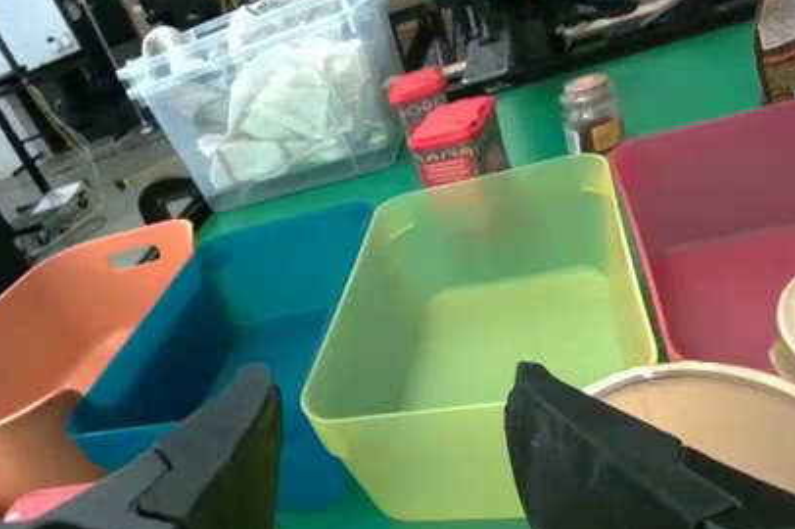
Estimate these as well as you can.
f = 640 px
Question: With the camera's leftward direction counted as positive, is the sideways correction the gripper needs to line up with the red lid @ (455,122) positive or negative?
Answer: negative

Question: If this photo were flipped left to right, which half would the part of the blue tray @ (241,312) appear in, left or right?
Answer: right

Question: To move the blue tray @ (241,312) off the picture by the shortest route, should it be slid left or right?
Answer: left

